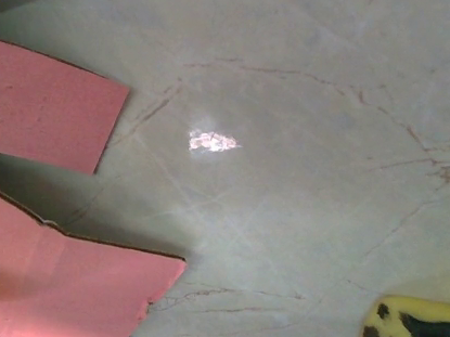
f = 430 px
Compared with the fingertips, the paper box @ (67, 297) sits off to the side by 1 inch to the left.
